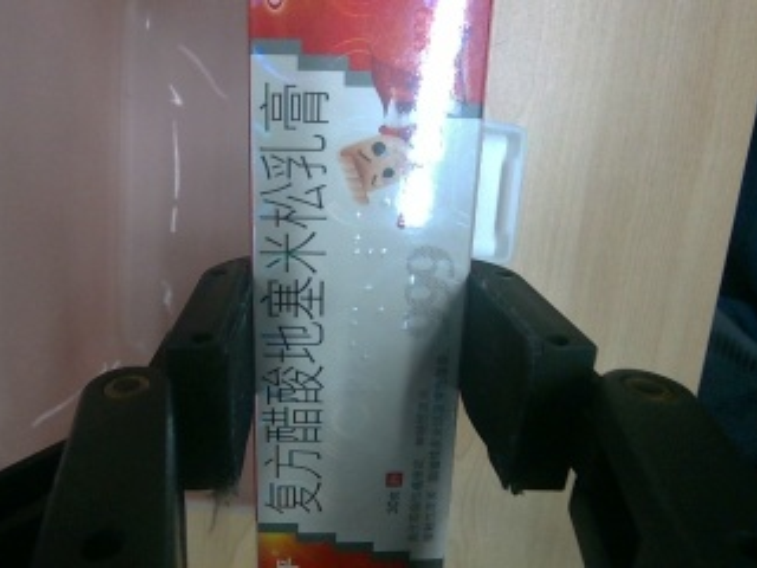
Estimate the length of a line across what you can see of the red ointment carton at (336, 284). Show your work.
Real span: about 3.7 cm
Opposite edges: (256, 284), (462, 284)
Span in the image = 462 - 256 = 206 px
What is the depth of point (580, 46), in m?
0.259
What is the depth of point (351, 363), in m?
0.093
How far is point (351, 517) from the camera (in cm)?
9.9
